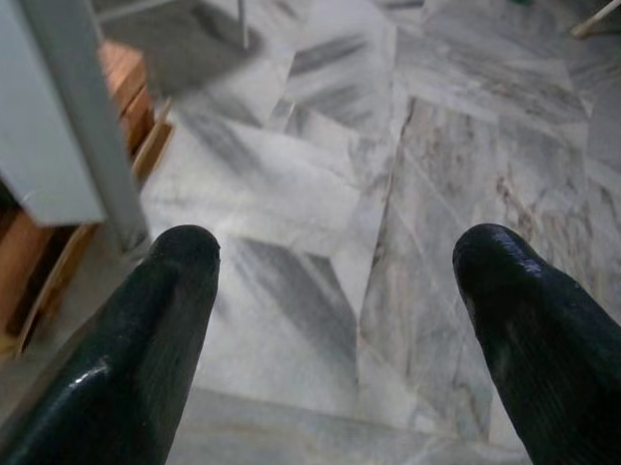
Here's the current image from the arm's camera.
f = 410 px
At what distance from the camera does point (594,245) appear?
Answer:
44.7 in
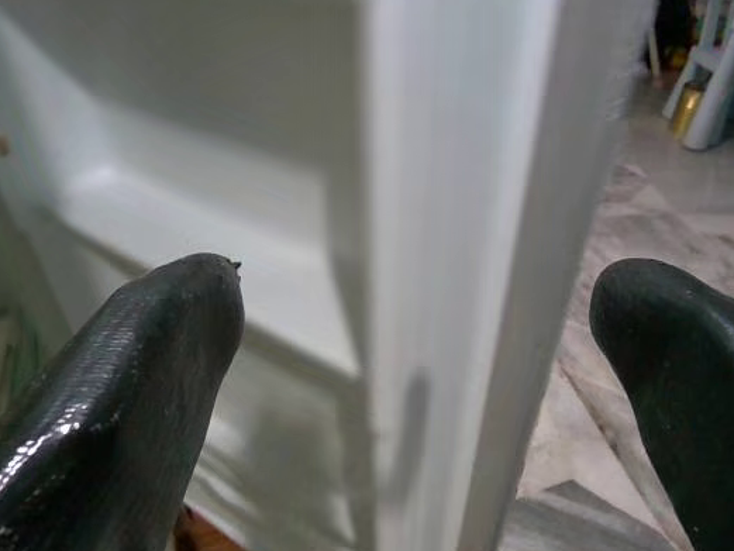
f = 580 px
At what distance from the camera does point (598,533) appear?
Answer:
36.8 in
